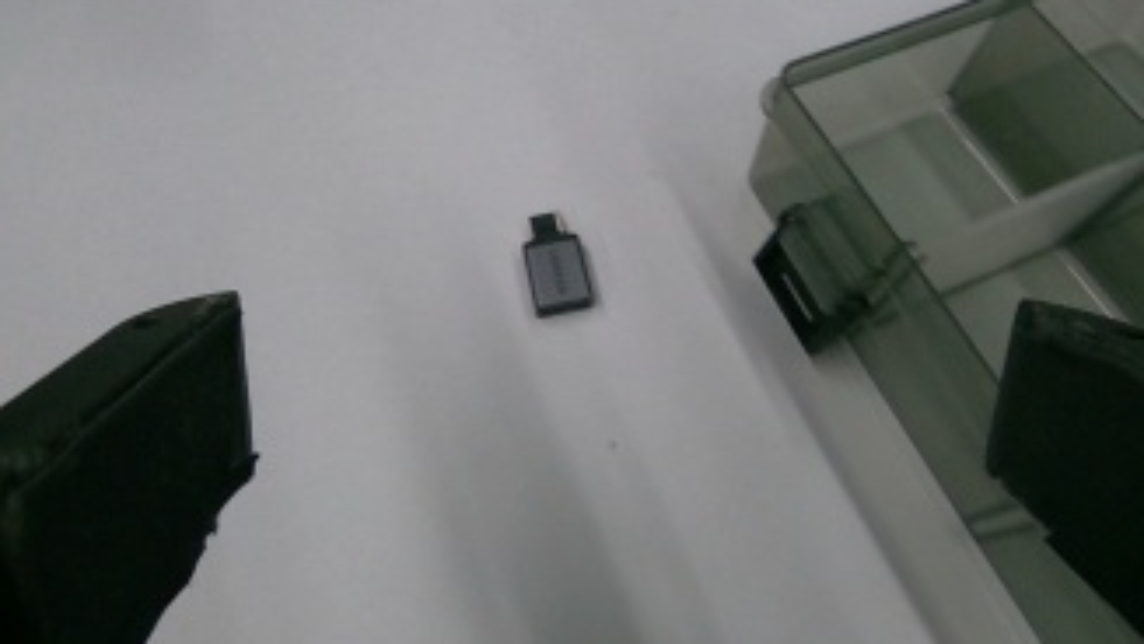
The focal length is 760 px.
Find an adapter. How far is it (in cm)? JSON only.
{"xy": [554, 271], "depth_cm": 18.4}
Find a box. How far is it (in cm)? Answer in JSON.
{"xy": [1026, 169], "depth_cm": 19.1}
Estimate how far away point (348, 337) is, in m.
0.185
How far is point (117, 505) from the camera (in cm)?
6.5
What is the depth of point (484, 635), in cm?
15.4
